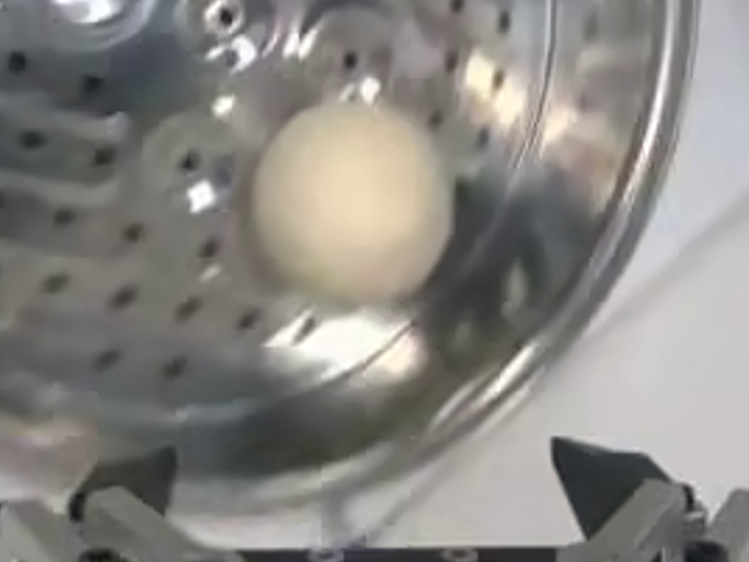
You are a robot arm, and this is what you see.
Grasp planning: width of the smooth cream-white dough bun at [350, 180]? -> 7.2cm.
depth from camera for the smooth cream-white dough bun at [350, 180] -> 32.3cm.
